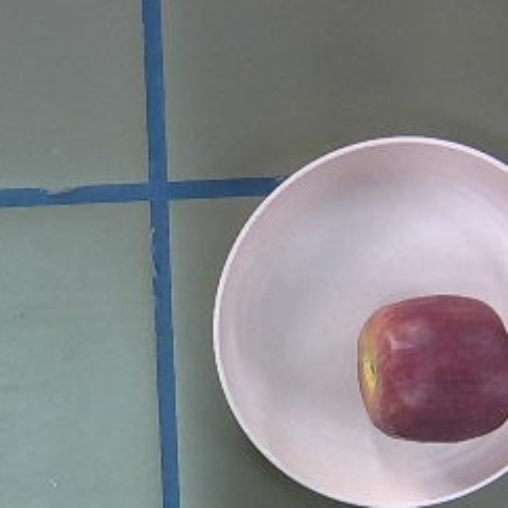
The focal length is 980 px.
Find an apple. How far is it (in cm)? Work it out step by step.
Pixel: (433, 354)
Opposite edges: (435, 295), (435, 440)
Apparent size = 440 − 295 = 145 px
Actual size ≈ 7.1 cm
Depth = focal length × actual size / apparent size = 980 × 7.1 / 145 = 48.0 cm
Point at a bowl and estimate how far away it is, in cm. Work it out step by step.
Pixel: (391, 218)
Opposite edges: (400, 136), (400, 506)
Apparent size = 506 − 136 = 370 px
Actual size ≈ 19.5 cm
Depth = focal length × actual size / apparent size = 980 × 19.5 / 370 = 51.6 cm
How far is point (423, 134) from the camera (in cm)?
52.0
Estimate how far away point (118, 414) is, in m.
0.546
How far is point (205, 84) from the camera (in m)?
0.515
